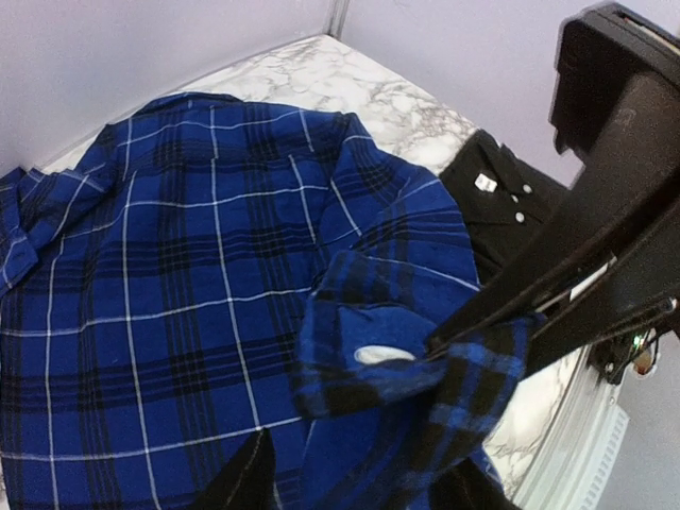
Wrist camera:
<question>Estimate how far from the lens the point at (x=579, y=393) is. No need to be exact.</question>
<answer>14 inches</answer>
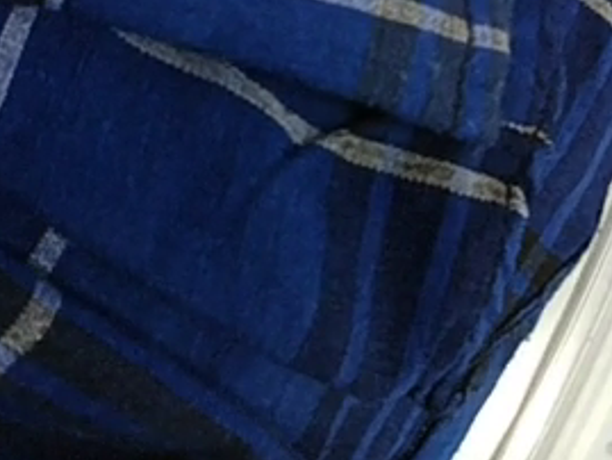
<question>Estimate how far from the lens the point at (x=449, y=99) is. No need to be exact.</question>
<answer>4 inches</answer>
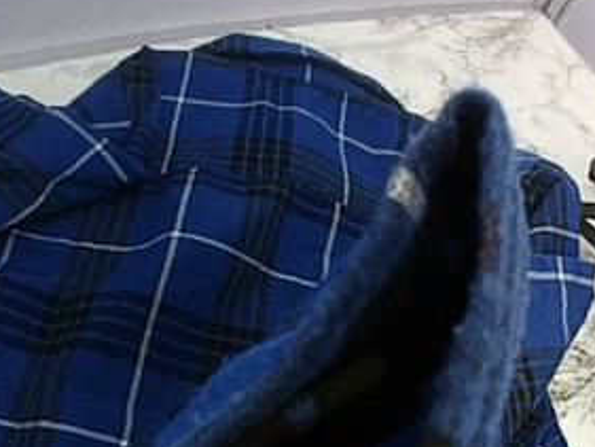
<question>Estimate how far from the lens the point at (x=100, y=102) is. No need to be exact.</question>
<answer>18 inches</answer>
